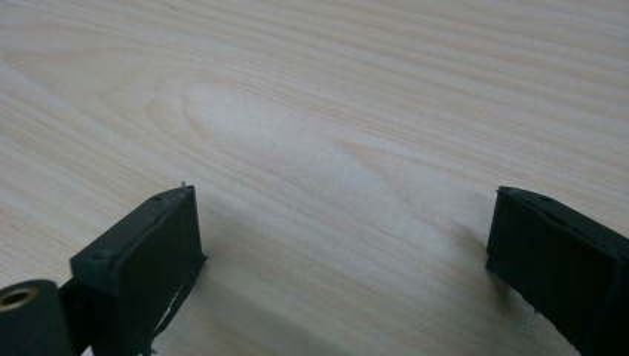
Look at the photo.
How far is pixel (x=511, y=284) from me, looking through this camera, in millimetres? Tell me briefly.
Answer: Somewhere near 79 mm.
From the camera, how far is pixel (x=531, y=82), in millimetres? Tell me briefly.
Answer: I'd estimate 131 mm.
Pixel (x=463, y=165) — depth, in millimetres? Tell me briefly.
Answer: I'd estimate 113 mm.
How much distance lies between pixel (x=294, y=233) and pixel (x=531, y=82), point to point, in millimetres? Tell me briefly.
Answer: About 114 mm.
